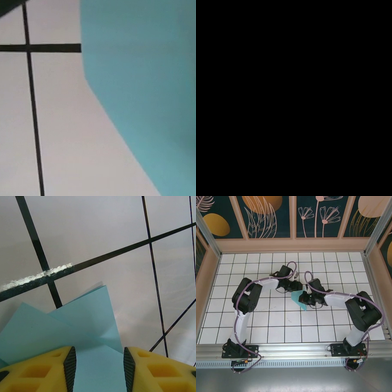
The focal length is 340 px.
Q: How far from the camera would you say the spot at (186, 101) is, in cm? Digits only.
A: 11.3
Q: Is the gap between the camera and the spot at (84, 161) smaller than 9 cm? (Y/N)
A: N
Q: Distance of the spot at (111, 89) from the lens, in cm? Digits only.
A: 13.7
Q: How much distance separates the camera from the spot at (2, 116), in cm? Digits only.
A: 20.2
